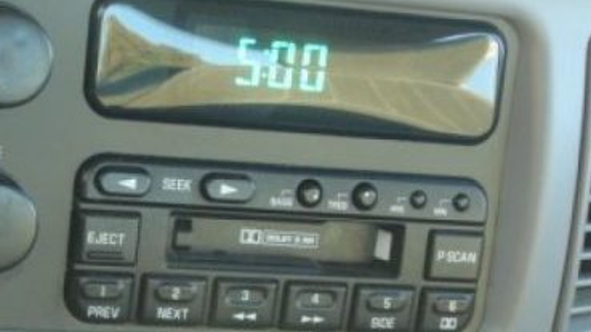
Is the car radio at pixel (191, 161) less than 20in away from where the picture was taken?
No

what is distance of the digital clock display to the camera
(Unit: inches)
26.6in

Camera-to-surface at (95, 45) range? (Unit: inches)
25.8in

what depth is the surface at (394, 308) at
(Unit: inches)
27.7in

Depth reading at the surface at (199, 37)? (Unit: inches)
26.2in

